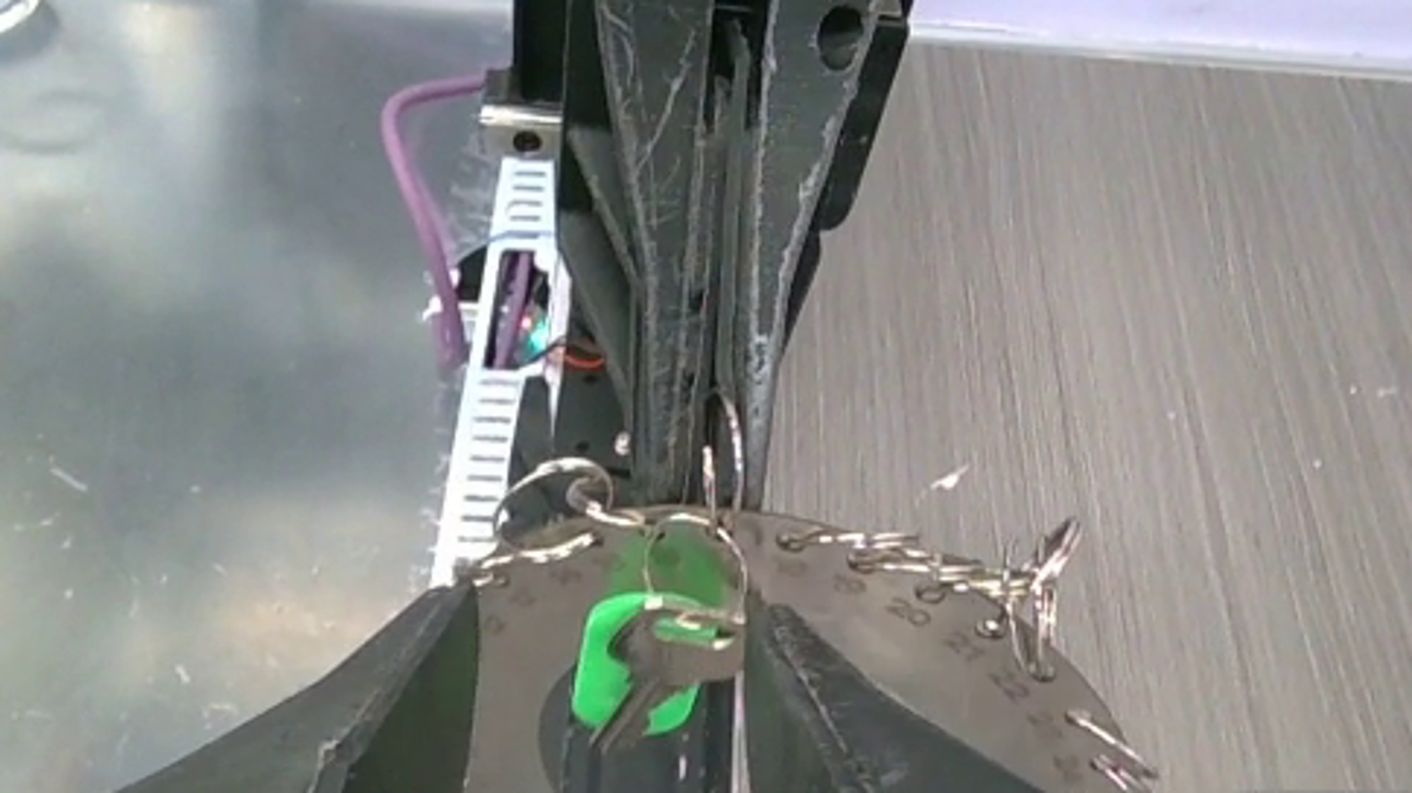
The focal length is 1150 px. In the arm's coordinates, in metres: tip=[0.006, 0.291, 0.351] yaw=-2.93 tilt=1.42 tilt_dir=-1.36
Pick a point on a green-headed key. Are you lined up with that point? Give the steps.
Green-headed key: at (602, 654)
Spot straight below the gripper: (604, 739)
Gap right in the picture ~ 0.000 m
Gap up in the picture ~ 0.011 m
Picture right, in the arm's axes = (cos(yaw), sin(yaw)) = (cos(-2.93), sin(-2.93)) = (-0.978, -0.210)
Picture up, in the arm's axes = (-sin(yaw), cos(yaw)) = (0.210, -0.978)
Move = gap right * picture right + gap up * picture up = 0.000 * (-0.978, -0.210) + 0.011 * (0.210, -0.978) = (0.002, -0.011) m
Goal = tip + move = (0.006, 0.291) + (0.002, -0.011) = (0.008, 0.280) m
Length of the move = sqrt(0.002**2 + (-0.011)**2) = 0.011 m
Lined up (within 0.02 m)? 0.011 < 0.02, so yes
